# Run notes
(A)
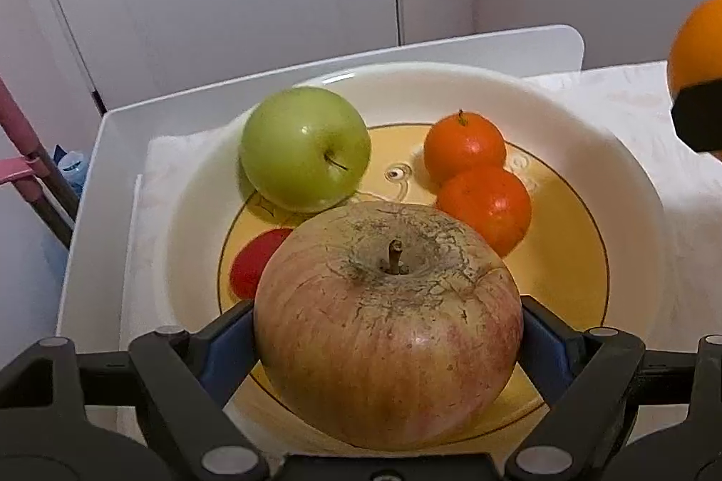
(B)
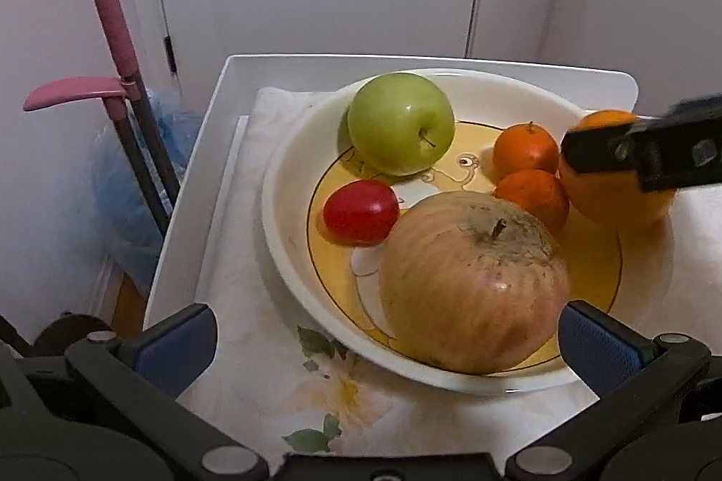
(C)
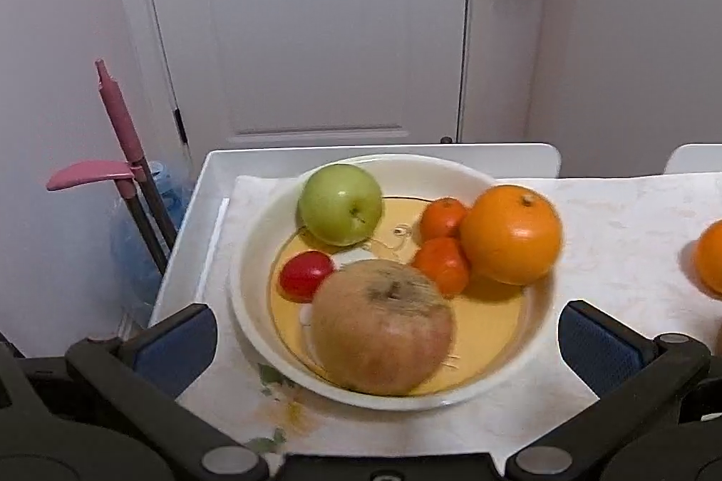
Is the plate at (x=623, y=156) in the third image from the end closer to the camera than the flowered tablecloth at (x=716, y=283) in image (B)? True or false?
True.
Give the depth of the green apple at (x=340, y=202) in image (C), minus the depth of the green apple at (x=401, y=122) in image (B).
7.3 cm.
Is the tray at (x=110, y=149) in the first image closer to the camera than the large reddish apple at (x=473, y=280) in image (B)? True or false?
False.
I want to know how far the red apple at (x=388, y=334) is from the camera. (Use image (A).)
10.8 cm.
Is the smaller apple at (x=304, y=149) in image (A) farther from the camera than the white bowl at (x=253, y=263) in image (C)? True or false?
False.
